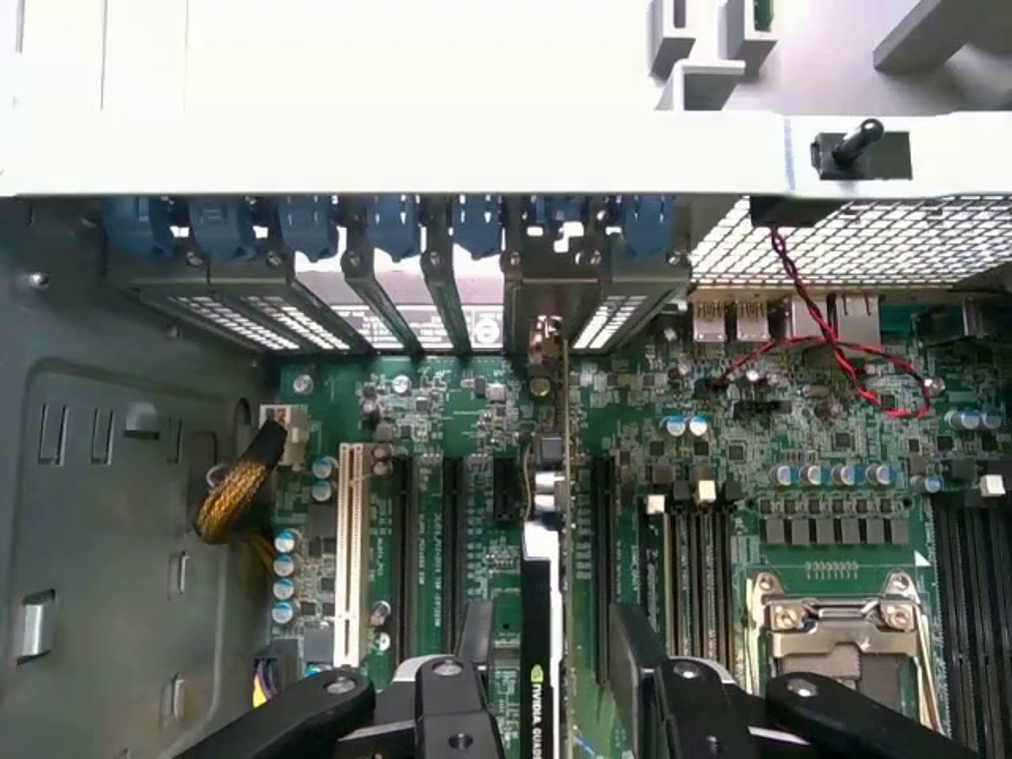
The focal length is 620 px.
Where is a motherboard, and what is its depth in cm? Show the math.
Location: (756, 506)
Endpoints: (276, 569), (948, 518)
Size in pixels = √((948 − 276)² + (569 − 518)²) = 674 px
True size ≈ 27.9 cm
Depth = focal length × true size / size in pixels = 620 × 27.9 / 674 = 25.7 cm
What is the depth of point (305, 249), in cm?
15.0
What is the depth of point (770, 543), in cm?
25.2
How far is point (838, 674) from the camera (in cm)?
24.9
